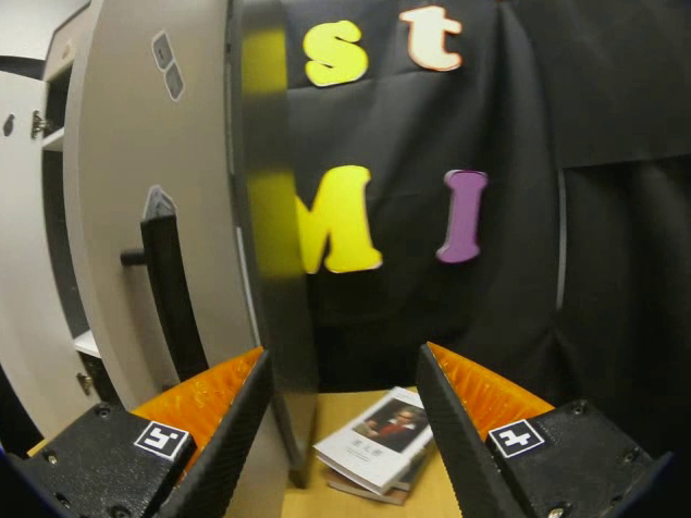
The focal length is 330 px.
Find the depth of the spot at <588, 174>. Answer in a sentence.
The z-distance from the camera to the spot at <588, 174> is 71.3cm.
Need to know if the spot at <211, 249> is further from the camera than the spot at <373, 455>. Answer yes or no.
No
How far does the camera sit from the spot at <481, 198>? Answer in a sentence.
The distance between the camera and the spot at <481, 198> comes out to 87.8cm.
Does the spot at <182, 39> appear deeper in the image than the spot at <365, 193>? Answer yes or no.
No
